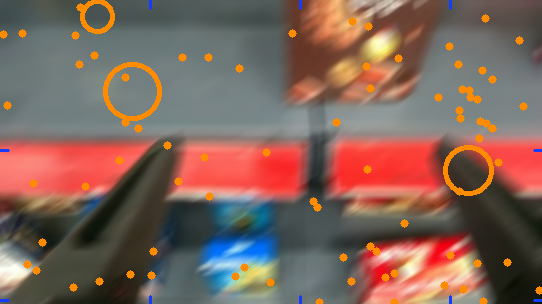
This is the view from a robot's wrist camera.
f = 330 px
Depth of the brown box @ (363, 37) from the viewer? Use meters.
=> 0.203 m.
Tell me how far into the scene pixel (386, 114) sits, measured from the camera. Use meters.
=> 0.235 m.
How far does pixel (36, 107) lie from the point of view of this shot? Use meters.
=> 0.254 m.
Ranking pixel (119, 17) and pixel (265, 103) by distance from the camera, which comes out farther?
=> Pixel (119, 17).
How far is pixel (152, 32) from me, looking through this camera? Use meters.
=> 0.314 m.
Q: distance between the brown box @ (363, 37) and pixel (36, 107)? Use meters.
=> 0.241 m.
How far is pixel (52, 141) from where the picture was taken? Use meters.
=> 0.240 m.
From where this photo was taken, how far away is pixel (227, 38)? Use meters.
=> 0.305 m.
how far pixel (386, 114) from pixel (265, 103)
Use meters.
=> 0.089 m.
